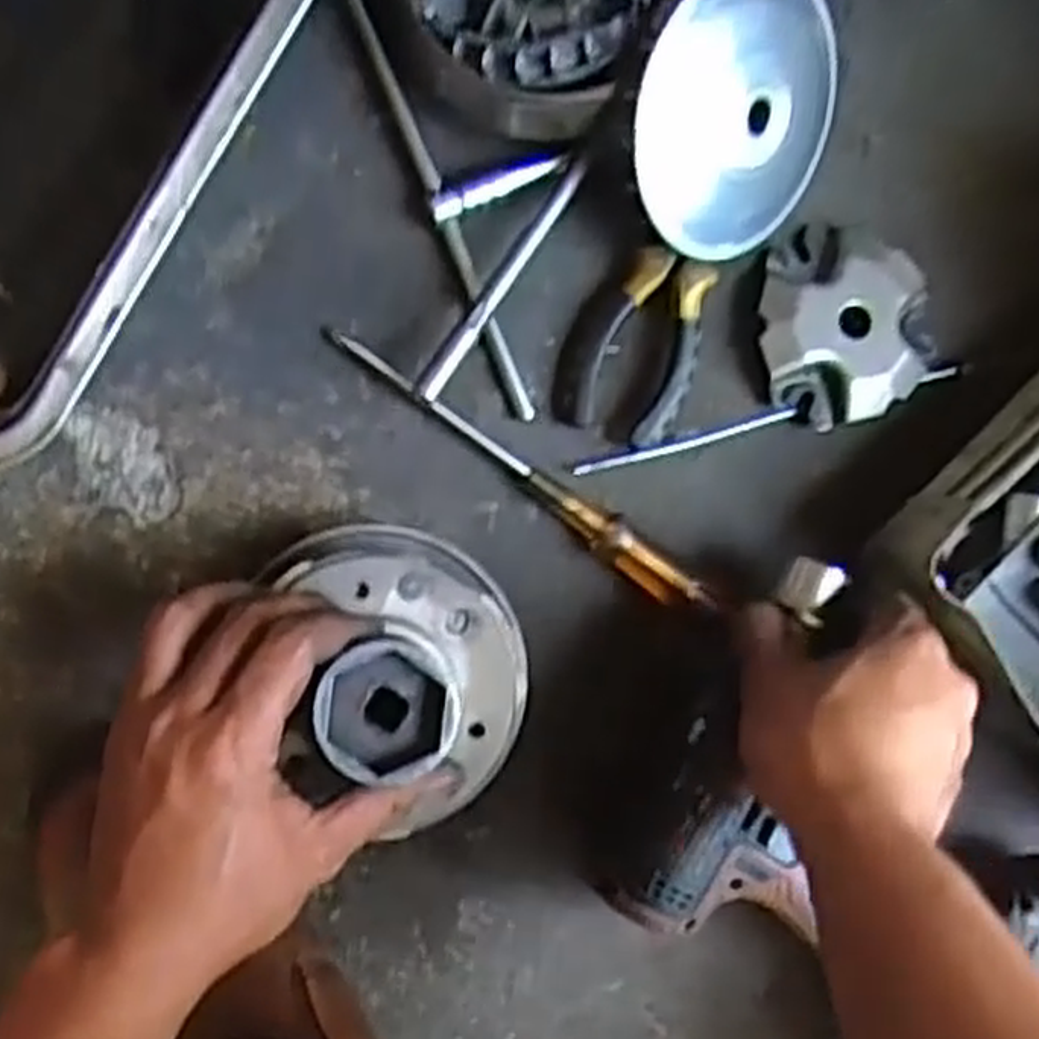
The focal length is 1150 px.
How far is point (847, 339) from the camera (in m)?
0.53
